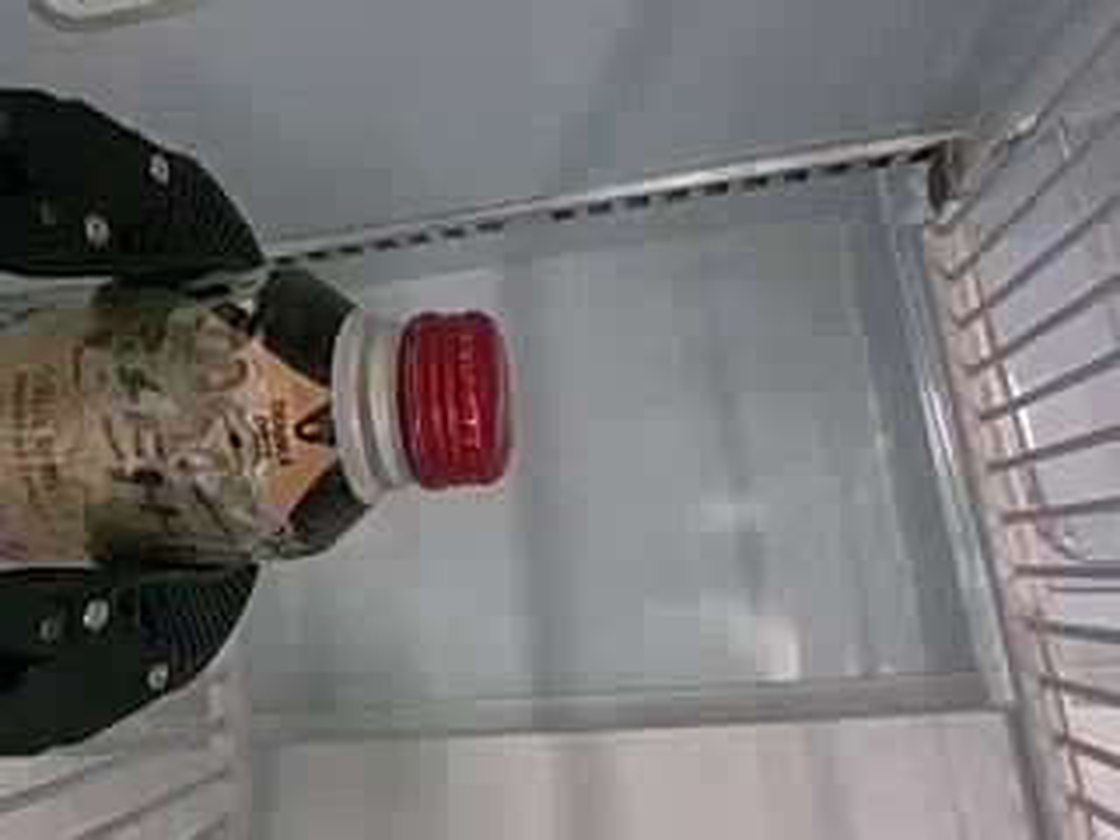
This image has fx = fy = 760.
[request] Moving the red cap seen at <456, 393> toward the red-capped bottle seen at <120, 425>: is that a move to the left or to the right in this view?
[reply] left
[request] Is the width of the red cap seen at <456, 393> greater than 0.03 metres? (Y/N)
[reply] N
